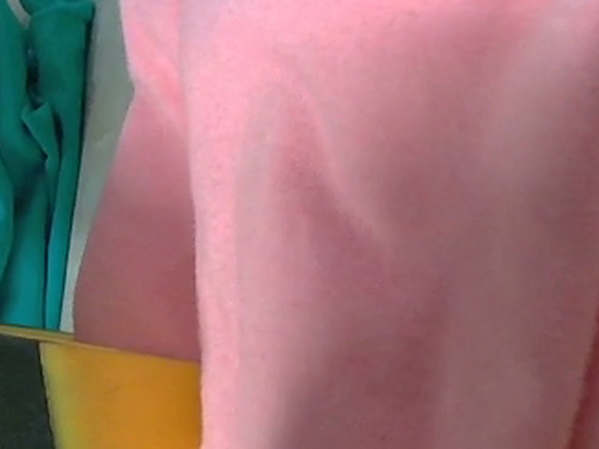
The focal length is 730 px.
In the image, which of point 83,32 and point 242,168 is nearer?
point 242,168

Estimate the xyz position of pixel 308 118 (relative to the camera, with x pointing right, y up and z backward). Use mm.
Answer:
(2, 16, -108)

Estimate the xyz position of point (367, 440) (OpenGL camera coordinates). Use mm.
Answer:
(10, -30, -99)

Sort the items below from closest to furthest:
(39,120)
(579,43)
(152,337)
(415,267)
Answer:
1. (579,43)
2. (415,267)
3. (152,337)
4. (39,120)

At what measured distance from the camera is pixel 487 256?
0.271 feet

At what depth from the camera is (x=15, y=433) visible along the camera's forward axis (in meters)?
0.133

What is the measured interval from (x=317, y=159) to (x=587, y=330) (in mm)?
49

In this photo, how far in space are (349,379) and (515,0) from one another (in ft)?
0.180

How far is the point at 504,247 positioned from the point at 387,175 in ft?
0.076

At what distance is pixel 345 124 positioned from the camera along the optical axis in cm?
10.3

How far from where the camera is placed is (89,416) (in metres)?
0.135

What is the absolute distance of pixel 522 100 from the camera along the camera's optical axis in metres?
0.079

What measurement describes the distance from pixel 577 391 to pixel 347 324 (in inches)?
1.48

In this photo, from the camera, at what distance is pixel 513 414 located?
76 millimetres

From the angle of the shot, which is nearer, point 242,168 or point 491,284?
point 491,284

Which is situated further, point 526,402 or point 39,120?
point 39,120

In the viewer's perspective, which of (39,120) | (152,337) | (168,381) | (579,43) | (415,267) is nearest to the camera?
(579,43)

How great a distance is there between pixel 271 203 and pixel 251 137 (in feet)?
0.040

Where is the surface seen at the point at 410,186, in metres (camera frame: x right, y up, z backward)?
(0.015, 0.005, -0.095)

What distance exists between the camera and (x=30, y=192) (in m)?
0.314

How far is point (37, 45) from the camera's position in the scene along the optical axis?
30.9 cm

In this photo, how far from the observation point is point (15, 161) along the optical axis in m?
0.308
